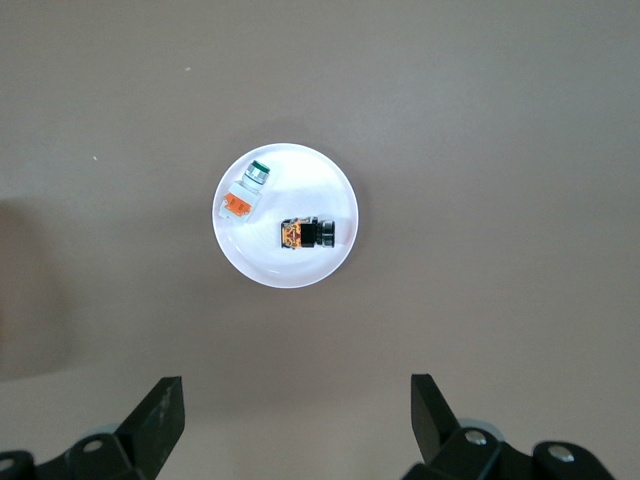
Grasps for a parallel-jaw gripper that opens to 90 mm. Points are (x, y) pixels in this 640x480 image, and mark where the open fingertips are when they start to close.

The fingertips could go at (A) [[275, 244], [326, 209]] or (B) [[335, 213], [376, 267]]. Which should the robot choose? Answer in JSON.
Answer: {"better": "A", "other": "off_balance"}

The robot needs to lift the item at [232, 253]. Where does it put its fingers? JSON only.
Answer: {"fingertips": [[277, 241], [322, 211]]}

